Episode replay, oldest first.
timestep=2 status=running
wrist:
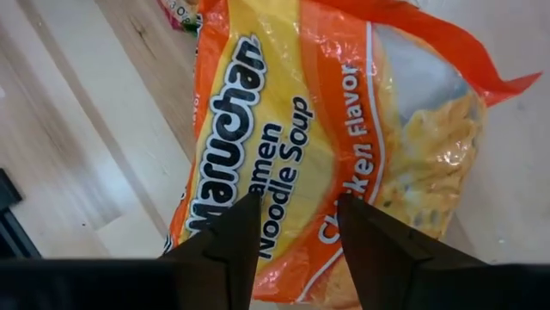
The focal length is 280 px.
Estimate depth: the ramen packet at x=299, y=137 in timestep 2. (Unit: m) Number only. 0.097
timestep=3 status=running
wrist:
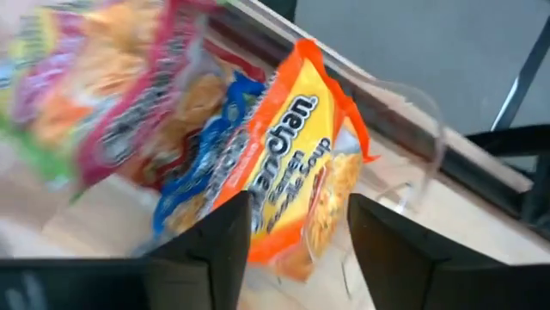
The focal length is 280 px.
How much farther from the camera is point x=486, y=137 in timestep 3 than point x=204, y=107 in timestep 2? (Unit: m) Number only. 0.222
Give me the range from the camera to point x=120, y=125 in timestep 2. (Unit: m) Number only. 0.159
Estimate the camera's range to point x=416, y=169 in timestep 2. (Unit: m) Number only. 0.094
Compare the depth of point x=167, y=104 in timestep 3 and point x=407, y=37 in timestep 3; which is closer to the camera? point x=167, y=104 in timestep 3
